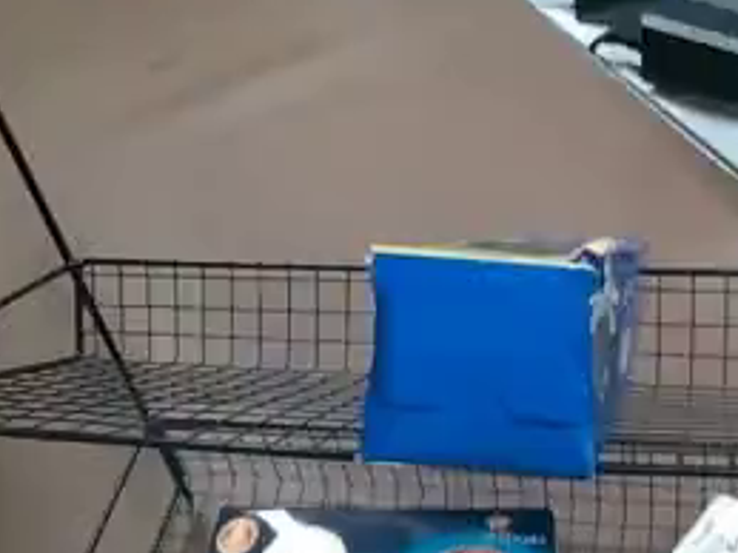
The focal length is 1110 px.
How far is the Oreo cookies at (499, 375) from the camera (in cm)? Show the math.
Actual size ≈ 5.3 cm
Edges: (496, 472), (504, 250)
Apparent size = √((504 − 496)² + (472 − 250)²) = 222 px
Distance from the camera = focal length × actual size / apparent size = 1110 × 5.3 / 222 = 26.5 cm
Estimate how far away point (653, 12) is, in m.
0.783
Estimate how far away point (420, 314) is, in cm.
26.7
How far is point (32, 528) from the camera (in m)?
0.595
